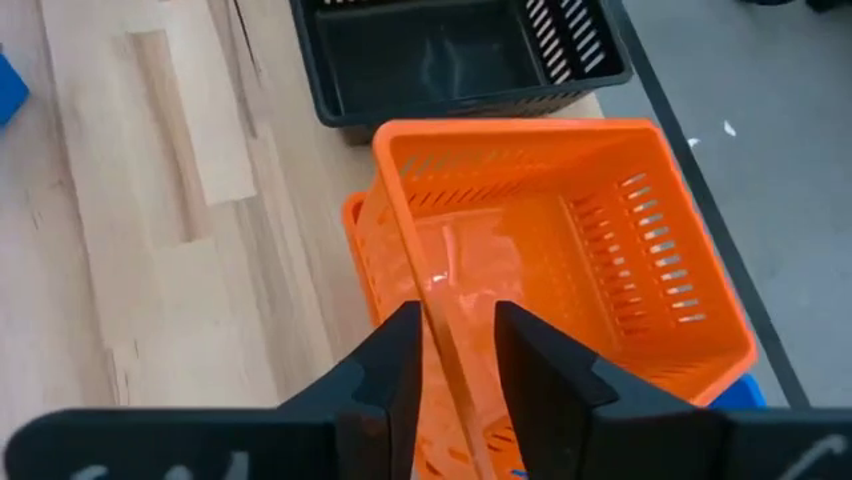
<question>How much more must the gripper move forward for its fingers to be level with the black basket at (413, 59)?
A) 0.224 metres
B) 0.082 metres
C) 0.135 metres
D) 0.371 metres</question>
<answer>D) 0.371 metres</answer>
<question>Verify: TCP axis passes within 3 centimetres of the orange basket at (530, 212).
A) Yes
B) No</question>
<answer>B) No</answer>
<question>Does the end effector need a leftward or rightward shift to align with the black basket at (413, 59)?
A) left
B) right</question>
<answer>A) left</answer>
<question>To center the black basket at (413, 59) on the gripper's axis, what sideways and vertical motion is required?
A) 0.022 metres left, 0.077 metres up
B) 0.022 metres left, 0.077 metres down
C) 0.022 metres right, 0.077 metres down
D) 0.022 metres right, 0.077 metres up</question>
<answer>A) 0.022 metres left, 0.077 metres up</answer>
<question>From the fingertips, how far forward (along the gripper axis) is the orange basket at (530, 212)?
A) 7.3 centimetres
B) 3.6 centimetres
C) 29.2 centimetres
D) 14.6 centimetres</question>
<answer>D) 14.6 centimetres</answer>
